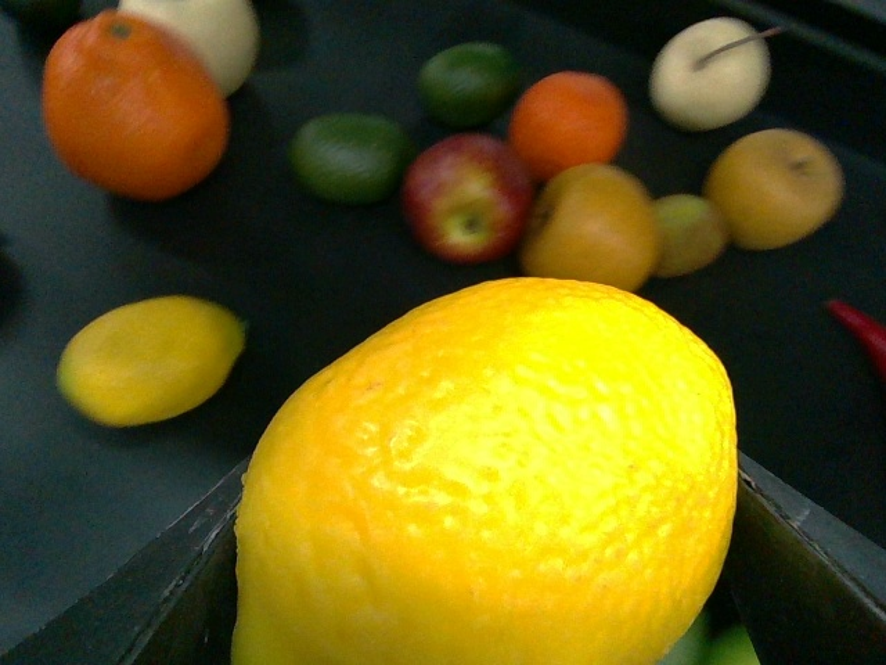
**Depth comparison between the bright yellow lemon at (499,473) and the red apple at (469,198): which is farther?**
the red apple

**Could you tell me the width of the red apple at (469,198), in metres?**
roughly 0.077 m

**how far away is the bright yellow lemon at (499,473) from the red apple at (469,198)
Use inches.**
roughly 10.8 in

